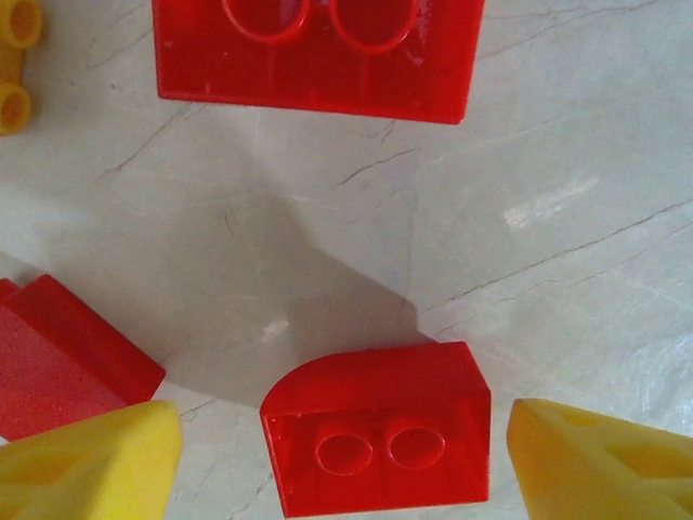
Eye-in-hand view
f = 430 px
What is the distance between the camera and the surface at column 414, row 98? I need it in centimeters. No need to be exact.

6

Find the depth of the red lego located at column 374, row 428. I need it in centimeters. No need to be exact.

9

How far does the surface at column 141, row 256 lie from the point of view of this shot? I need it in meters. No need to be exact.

0.10

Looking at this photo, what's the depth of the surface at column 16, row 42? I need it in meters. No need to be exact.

0.08

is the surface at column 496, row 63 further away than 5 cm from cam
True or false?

True

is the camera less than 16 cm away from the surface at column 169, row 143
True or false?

True

